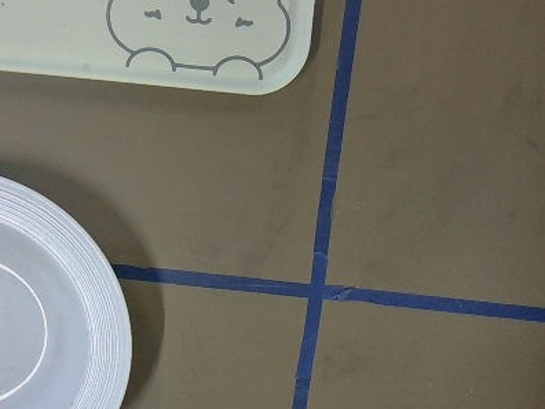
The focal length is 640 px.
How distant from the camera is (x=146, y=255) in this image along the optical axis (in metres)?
0.427

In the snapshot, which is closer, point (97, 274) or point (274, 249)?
point (97, 274)

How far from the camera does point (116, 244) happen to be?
1.394 feet

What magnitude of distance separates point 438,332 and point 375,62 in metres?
0.187

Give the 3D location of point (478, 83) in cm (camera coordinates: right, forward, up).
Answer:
(13.2, 42.8, 7.8)

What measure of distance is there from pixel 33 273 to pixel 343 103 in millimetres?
231

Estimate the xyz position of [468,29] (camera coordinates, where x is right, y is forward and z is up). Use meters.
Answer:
(0.125, 0.424, 0.111)

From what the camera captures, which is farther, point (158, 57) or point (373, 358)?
point (373, 358)

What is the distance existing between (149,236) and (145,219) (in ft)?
0.038

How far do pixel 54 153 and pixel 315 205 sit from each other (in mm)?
176

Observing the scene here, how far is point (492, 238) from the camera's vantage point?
440mm

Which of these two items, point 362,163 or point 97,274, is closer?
point 97,274

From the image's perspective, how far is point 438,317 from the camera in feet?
1.456

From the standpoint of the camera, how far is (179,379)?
43.7cm

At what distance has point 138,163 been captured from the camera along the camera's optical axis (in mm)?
420

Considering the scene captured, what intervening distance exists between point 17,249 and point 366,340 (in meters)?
0.242

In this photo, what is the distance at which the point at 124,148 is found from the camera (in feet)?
1.372

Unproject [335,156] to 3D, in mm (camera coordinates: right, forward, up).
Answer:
(41, 427, 31)

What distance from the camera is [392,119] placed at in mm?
427

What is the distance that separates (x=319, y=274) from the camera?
436 mm

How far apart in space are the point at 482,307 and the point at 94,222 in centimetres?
27.0
